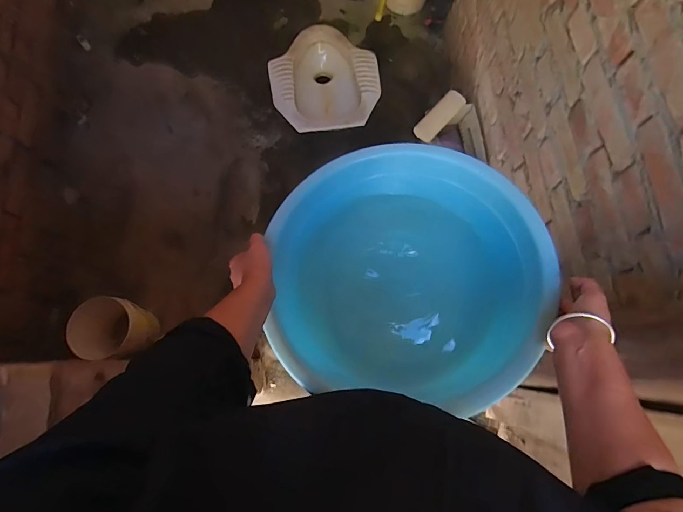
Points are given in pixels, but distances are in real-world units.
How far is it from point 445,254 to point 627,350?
286 mm

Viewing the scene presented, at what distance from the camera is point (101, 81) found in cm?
141.8

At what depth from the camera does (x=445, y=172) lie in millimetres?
617

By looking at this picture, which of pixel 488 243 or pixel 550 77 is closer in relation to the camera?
pixel 488 243

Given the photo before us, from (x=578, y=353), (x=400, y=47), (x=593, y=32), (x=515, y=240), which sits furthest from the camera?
(x=400, y=47)

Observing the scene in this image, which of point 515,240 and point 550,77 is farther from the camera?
point 550,77

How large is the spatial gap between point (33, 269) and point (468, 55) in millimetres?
1527

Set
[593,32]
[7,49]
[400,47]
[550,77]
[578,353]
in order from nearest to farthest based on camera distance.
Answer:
1. [578,353]
2. [593,32]
3. [550,77]
4. [7,49]
5. [400,47]

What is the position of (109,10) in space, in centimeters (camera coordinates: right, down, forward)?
(-92.6, -97.9, 144.9)

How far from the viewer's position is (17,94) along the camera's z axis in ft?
3.65

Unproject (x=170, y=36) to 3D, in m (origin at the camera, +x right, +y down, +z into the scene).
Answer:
(-0.726, -0.932, 1.550)

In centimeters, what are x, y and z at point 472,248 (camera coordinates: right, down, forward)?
(22.0, -1.2, 61.5)

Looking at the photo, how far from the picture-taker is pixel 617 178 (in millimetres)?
665

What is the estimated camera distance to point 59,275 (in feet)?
3.77

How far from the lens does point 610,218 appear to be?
682 millimetres

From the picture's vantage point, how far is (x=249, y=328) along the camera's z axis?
0.45 meters

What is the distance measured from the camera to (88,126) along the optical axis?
138.6cm

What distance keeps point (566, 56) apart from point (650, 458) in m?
0.78

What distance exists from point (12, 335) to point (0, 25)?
906mm

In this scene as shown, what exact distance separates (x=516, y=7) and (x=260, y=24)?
43.97 inches

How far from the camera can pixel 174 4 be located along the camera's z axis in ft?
5.08

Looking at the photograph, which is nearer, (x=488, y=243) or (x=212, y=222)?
(x=488, y=243)

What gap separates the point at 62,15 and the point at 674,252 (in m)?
1.87
